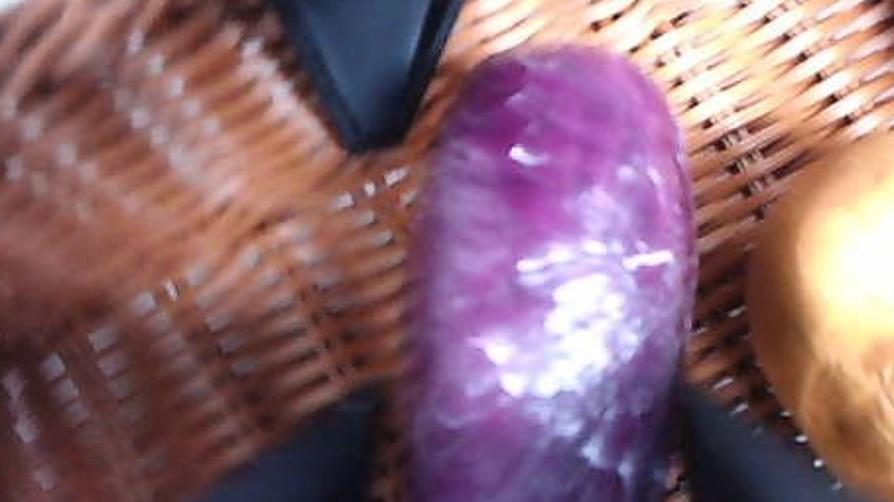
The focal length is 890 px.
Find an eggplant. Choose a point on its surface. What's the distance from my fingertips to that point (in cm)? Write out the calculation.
Where the fingertips would meet: pixel (526, 404), depth ≈ 13.3 cm
Eggplant: pixel (554, 256), depth ≈ 9.1 cm
Forward = object depth - fingertip depth = 9.1 - 13.3 = -4.2 cm
Right of the fingertips ≈ 0.3 cm
Down from the fingertips ≈ -2.4 cm
Distance = √(forward² + right² + down²) = √((-4.2)² + 0.3² + (-2.4)²) = 4.8 cm
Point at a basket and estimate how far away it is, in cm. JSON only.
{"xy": [146, 260], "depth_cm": 19.0}
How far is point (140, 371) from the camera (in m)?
0.189
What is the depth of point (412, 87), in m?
0.165
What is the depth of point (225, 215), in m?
0.190
